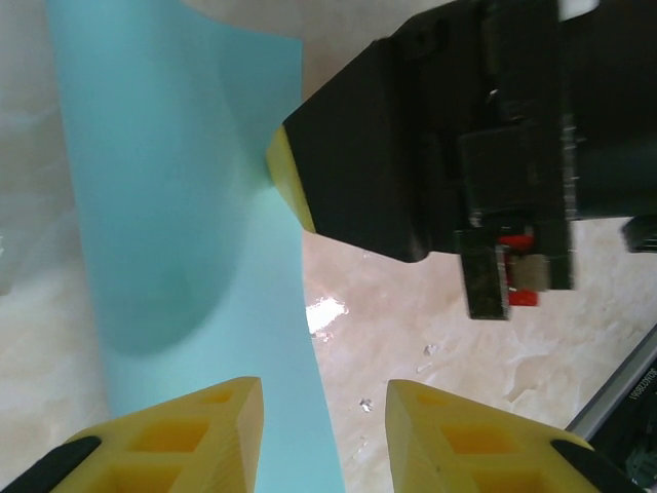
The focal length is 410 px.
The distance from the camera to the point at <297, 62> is 15.9 centimetres.
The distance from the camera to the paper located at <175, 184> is 14.2 centimetres.
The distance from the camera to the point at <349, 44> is 17.0 centimetres.
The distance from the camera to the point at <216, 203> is 15.0 centimetres.
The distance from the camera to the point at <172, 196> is 14.2 centimetres.
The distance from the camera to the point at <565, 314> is 28.6 centimetres.
